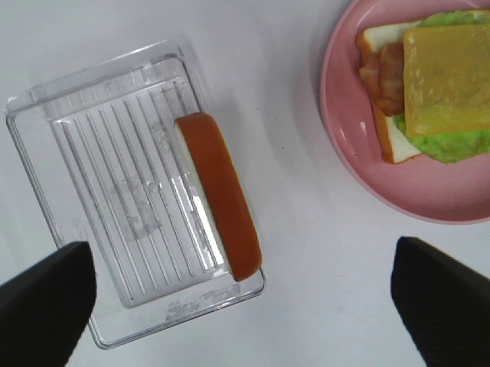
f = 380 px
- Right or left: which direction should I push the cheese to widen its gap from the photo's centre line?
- Right.
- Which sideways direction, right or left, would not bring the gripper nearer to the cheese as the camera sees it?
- Left.
